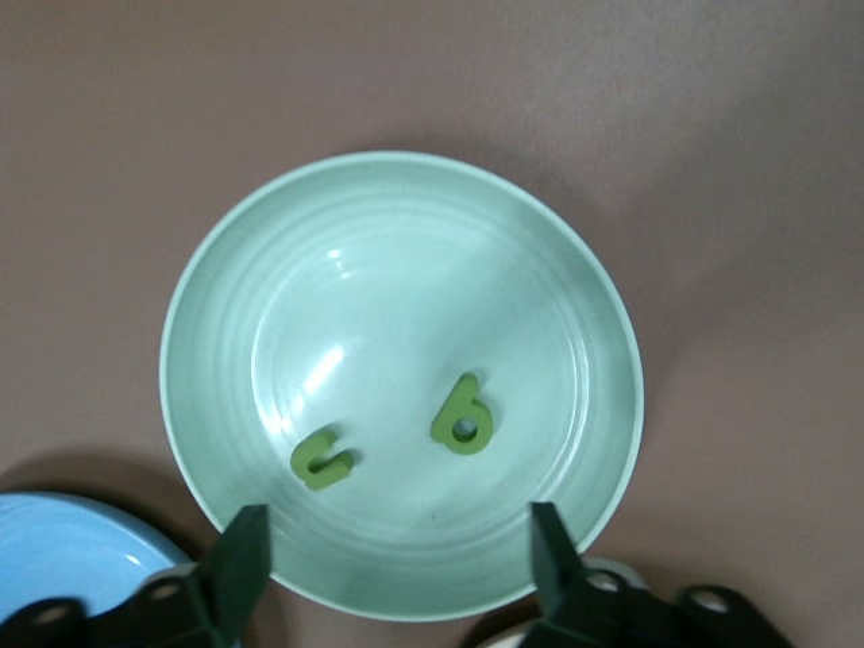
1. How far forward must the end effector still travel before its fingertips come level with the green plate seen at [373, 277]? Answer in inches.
approximately 3 in
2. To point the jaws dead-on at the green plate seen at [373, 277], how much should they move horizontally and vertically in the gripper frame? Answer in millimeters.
left: 15 mm, up: 73 mm
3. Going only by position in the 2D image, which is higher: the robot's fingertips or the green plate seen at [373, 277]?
the green plate seen at [373, 277]
